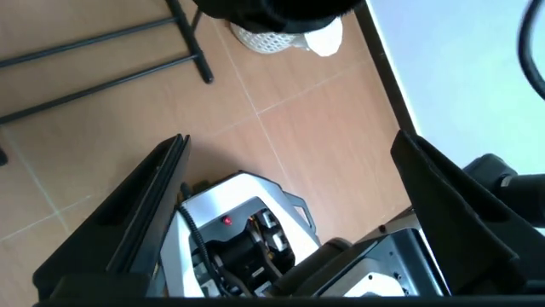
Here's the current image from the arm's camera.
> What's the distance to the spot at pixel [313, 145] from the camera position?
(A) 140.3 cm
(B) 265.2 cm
A
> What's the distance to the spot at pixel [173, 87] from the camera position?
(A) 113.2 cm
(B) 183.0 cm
A
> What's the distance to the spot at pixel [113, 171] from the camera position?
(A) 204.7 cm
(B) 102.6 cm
B
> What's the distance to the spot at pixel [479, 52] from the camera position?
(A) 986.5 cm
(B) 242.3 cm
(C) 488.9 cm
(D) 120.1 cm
D
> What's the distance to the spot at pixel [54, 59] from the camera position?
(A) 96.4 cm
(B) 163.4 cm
A
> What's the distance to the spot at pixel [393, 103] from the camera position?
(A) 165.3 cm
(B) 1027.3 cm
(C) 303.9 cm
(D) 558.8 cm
A
